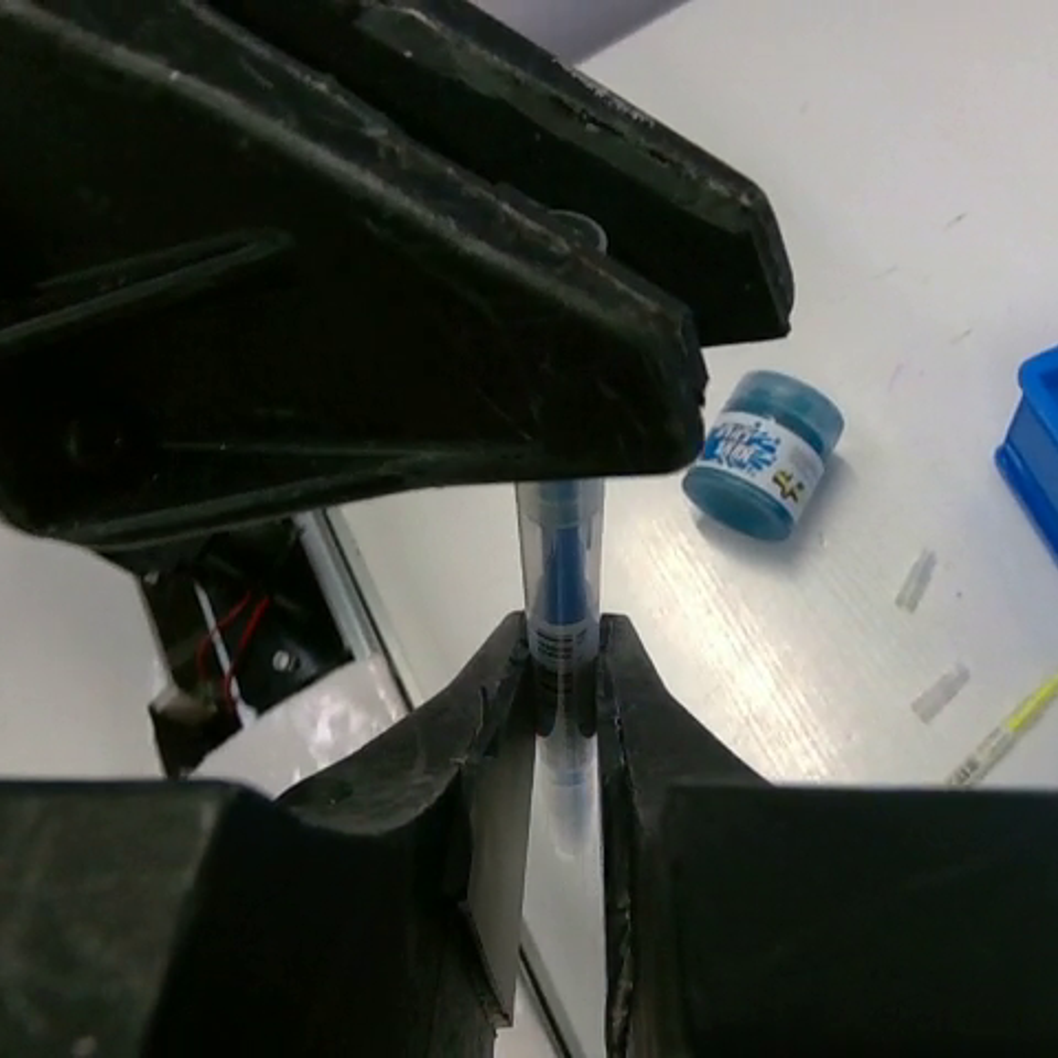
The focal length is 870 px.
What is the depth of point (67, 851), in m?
0.032
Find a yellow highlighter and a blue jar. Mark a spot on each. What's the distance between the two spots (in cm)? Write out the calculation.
Yellow highlighter: at (1001, 739), depth: about 41.8 cm
Blue jar: at (754, 474), depth: about 43.6 cm
Offset in the image plane: about 17.5 cm
Depth offset = 43.6 - 41.8 = 1.8 cm
Distance = sqrt(offset in the image plane^2 + depth offset^2) = sqrt(17.5^2 + 1.8^2) = 17.6 cm
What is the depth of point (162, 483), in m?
0.104
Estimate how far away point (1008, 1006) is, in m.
0.029
